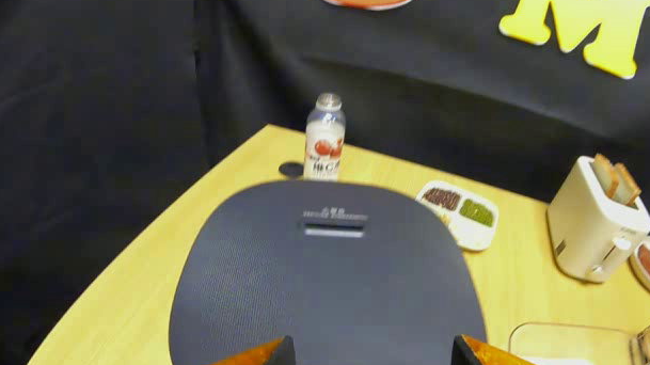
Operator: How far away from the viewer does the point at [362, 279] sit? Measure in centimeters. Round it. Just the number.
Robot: 21
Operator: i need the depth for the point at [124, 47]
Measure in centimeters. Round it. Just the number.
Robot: 59
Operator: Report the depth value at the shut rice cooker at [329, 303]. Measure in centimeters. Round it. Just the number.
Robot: 20
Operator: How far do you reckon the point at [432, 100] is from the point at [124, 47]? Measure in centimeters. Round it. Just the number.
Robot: 69
